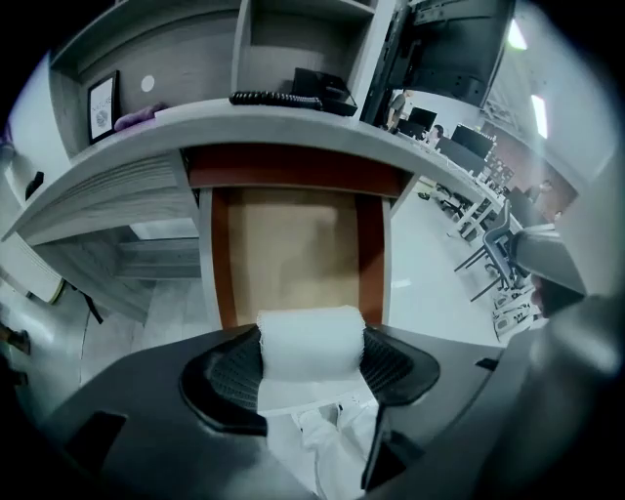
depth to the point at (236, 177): 10.0 centimeters
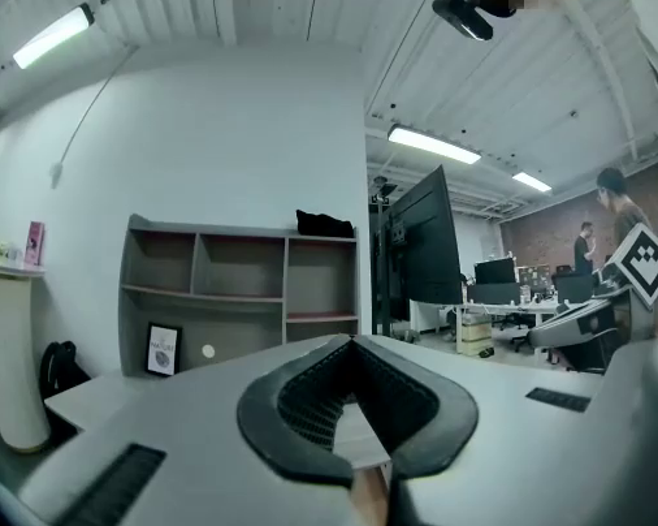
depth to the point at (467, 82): 111.7 centimeters
